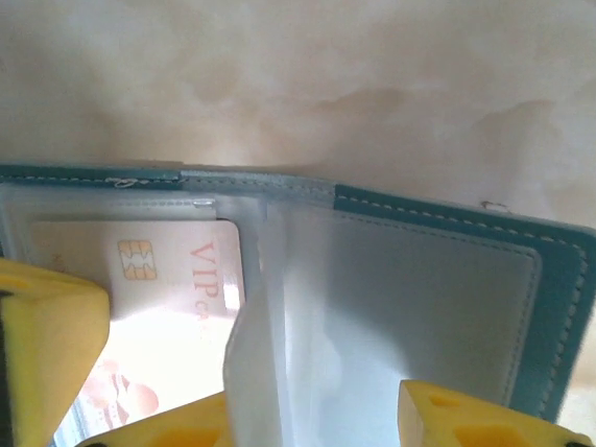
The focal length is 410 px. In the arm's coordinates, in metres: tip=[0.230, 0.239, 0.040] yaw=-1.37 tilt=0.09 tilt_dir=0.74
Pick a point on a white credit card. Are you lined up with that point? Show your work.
White credit card: pixel (170, 274)
Going straight down, the gripper lands at: (339, 345)
Offset right in the picture ≈ -0.044 m
Offset up in the picture ≈ 0.021 m
Picture right, in the arm's axes = (cos(yaw), sin(yaw)) = (cos(-1.37), sin(-1.37)) = (0.199, -0.980)
Picture up, in the arm's axes = (-sin(yaw), cos(yaw)) = (0.980, 0.199)
Move = offset right * picture right + offset up * picture up = -0.044 * (0.199, -0.980) + 0.021 * (0.980, 0.199) = (0.012, 0.047) m
New position = tip + move = (0.230, 0.239) + (0.012, 0.047) = (0.242, 0.286) m
Distance to move = sqrt(0.012^2 + 0.047^2) = 0.049 m
Lined up (within 0.02 m)? 0.049 >= 0.02, so no
